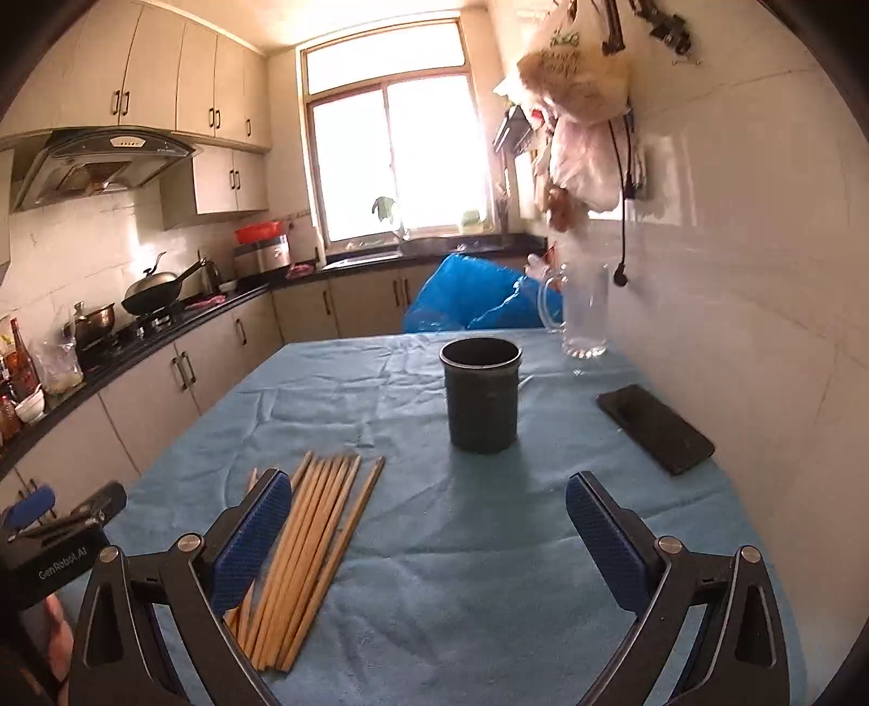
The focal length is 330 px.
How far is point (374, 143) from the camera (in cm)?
180.2
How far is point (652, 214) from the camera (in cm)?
49.0
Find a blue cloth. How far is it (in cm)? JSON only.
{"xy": [468, 592], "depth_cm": 19.7}
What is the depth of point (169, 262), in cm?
139.2
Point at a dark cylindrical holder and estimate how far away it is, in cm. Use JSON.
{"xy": [475, 410], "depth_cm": 31.7}
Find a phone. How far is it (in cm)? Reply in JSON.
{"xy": [647, 420], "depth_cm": 32.7}
